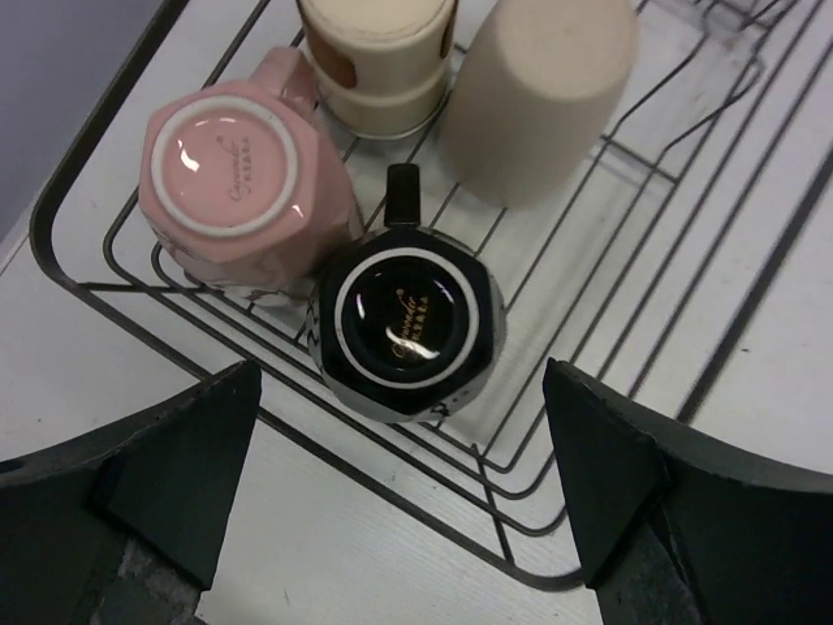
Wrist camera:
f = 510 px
Left or right: which direction should I push the beige tumbler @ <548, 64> to close its gap with the photo's centre line? left
If this picture were projected onto a screen, which side would the beige tumbler be on for the audience in front: right or left? right
Suppose the black mug @ <406, 315> gets packed so it sits right over the pink mug @ <247, 198>. In the photo, does the black mug @ <406, 315> move right or left? left
